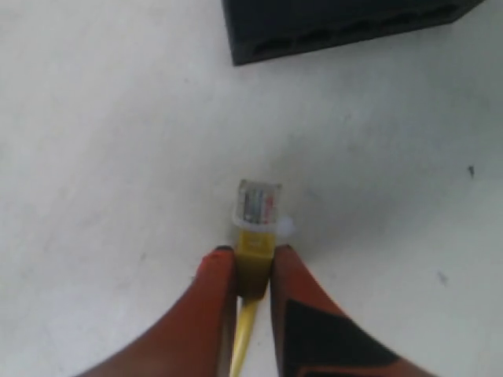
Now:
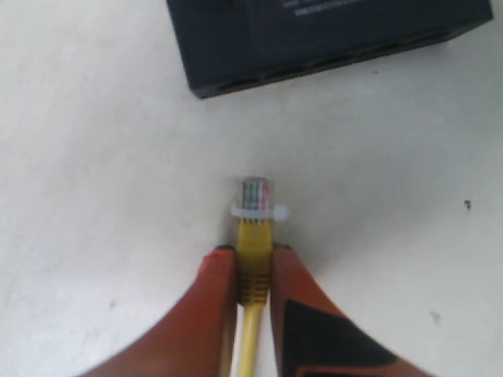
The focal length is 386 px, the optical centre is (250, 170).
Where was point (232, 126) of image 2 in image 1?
[262, 91]
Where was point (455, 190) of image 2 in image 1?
[462, 156]
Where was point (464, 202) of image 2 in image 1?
[467, 168]
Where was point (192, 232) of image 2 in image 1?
[223, 185]
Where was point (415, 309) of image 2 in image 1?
[427, 265]
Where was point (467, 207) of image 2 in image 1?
[470, 173]
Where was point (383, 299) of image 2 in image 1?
[397, 255]
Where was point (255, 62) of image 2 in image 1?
[290, 23]
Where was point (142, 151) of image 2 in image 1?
[182, 109]
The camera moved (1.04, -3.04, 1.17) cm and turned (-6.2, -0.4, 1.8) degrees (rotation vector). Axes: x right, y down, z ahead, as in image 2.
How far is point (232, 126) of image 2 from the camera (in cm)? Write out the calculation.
Match in image 1: (262, 91)
Lens distortion: small
Without the rotation = (262, 91) rotated by (6.2, 0.4, -1.8) degrees = (262, 46)
Disparity in y = 46 - 126 = -80 px
Pixels from centre = 46 - 170 = -124 px
Depth = (focal length * move down - pixels from centre * move ahead) / disparity = (386 * (-3.04) - (-124) * 1.17) / (-80) = (-1173.44 - (-145.08)) / (-80) = -1028.36 / (-80) = 12.9 cm
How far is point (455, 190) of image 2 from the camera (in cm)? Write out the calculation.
Match in image 1: (462, 156)
Lens distortion: small
Without the rotation = (462, 156) rotated by (6.2, 0.4, -1.8) degrees = (467, 107)
Disparity in y = 107 - 190 = -83 px
Pixels from centre = 107 - 170 = -63 px
Depth = (focal length * move down - pixels from centre * move ahead) / disparity = (386 * (-3.04) - (-63) * 1.17) / (-83) = (-1173.44 - (-73.71)) / (-83) = -1099.73 / (-83) = 13.2 cm
